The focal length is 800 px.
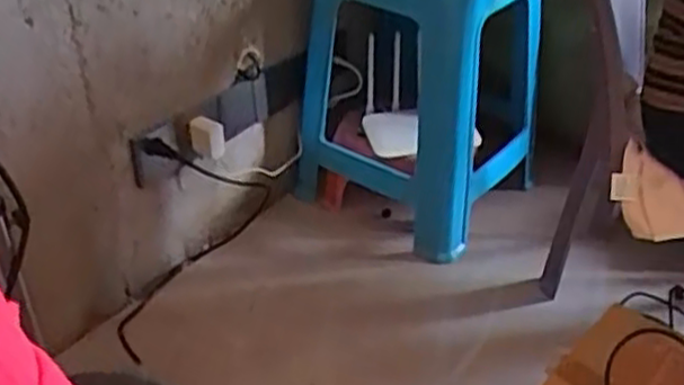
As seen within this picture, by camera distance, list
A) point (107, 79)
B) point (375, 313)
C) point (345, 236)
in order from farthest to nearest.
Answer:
1. point (345, 236)
2. point (375, 313)
3. point (107, 79)

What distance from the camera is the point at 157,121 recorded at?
117.8 cm

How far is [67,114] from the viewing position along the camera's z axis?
104.9 centimetres

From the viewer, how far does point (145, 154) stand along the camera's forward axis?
1.176m

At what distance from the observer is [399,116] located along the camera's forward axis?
4.532ft

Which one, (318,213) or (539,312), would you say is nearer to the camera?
(539,312)

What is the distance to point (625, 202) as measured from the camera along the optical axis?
3.320ft

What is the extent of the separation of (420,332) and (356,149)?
0.323 meters

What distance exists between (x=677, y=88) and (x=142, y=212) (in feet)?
2.571

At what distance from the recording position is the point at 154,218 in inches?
49.65

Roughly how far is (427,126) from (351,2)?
0.740ft

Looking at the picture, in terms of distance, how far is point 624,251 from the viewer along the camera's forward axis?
4.316 feet

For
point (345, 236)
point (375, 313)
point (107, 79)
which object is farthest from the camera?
point (345, 236)

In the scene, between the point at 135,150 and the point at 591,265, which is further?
the point at 591,265

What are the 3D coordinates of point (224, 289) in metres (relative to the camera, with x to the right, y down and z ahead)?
(-0.187, 0.157, 1.297)

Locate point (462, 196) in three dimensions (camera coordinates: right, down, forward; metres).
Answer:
(0.195, 0.006, 1.275)

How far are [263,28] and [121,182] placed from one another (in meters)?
0.322

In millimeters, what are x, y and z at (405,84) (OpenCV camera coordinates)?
(107, -182, 1347)

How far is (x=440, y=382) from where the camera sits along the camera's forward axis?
1191 mm

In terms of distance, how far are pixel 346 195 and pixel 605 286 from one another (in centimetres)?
47.8

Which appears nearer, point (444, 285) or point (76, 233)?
point (76, 233)

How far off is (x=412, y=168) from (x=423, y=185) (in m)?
0.033

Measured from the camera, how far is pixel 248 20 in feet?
4.059
